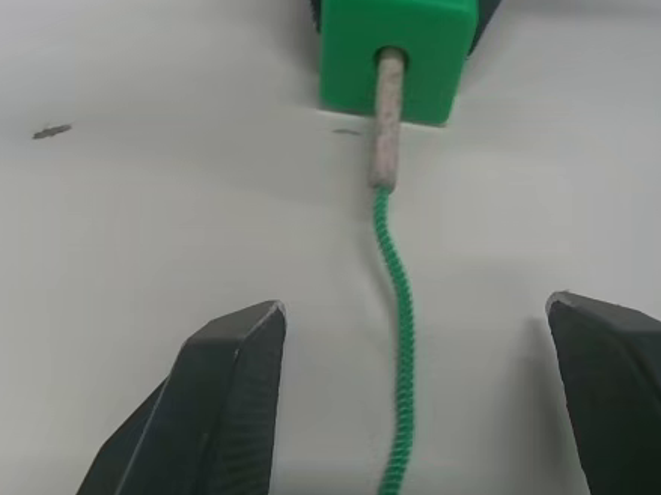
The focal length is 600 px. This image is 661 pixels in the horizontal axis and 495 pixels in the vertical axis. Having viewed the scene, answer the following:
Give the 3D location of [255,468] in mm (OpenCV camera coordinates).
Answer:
(-9, 27, 73)

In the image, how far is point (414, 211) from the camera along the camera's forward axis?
0.12m

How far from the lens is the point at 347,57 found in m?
0.12

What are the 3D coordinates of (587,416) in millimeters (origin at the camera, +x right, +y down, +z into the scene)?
(35, 23, 77)

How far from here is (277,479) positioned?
0.298 ft

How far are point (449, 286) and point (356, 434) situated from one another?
0.03m

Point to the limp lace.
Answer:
(404, 307)

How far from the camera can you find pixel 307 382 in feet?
0.32

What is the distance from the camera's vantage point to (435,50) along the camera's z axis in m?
0.12

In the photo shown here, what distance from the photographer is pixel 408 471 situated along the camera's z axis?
0.300 ft

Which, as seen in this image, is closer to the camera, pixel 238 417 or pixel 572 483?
pixel 238 417

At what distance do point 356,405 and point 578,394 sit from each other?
0.116 ft

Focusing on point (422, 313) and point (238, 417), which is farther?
point (422, 313)

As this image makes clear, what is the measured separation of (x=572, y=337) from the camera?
82 millimetres

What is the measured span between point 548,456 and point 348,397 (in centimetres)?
3.4

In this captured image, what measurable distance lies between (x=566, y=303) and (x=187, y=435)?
5.5cm

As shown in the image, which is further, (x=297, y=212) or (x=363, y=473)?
(x=297, y=212)

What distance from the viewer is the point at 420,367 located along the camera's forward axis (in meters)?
0.10
